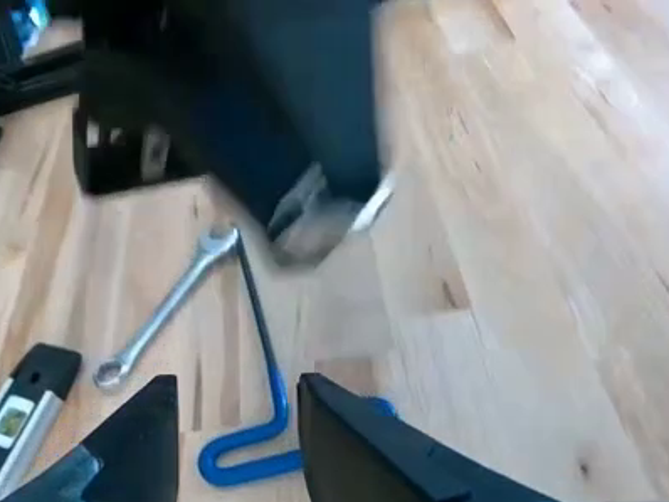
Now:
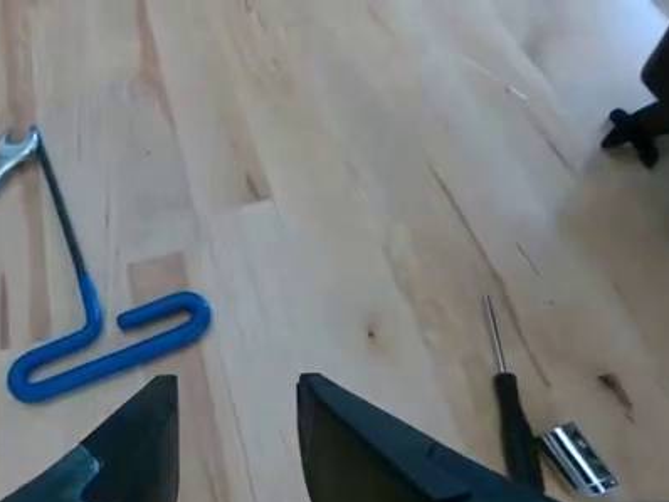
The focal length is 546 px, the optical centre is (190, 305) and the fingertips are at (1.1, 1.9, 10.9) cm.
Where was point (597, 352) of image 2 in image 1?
out of view
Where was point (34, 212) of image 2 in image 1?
[230, 303]
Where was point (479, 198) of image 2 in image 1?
out of view
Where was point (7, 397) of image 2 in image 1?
[196, 477]
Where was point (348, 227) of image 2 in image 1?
[558, 345]
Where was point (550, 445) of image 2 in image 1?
out of view
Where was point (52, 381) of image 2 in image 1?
[239, 469]
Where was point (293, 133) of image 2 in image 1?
[495, 241]
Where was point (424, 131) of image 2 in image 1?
[656, 243]
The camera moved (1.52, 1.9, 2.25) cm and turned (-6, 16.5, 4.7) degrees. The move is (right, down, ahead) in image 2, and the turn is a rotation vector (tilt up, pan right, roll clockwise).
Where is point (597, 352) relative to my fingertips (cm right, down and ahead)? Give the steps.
Same point in image 1: out of view, so can't triangulate
Depth by eye ≈ 24.3 cm
Right of the camera ≈ 18.3 cm
Down from the camera ≈ 2.1 cm
From the fingertips = (right, down, depth) − fingertips = (18.3, 2.1, 24.3) − (1.1, 1.9, 10.9) = (17.2, 0.2, 13.4) cm
Is that point where the fingertips would close? no
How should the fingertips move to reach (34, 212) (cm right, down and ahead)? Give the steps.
Same point in image 1: (230, 303)
Lens distortion: small
Without the rotation = (230, 303) rotated by (6, -16.5, -4.7) degrees = (68, 248)
Parallax in y = 248 − 212 = 36 px
Pixels from centre = 248 − 305 = -57 px
Depth = (focal length × move down − pixels from centre × move ahead) ÷ parallax = (546 × 1.9 − (-57) × 2.25) ÷ 36 = (1037.4 − (-128.25)) ÷ 36 = 1165.65 ÷ 36 = 32.4 cm
Right of the camera = (x − centre x) × depth ÷ focal length = (34 − 190) × 32.4 ÷ 546 = -9.3 cm
Down from the camera = (y − centre y) × depth ÷ focal length = (212 − 305) × 32.4 ÷ 546 = -5.5 cm
From the fingertips = (right, down, depth) − fingertips = (-9.3, -5.5, 32.4) − (1.1, 1.9, 10.9) = (-10.4, -7.4, 21.5) cm
Is that point where the fingertips would close? no
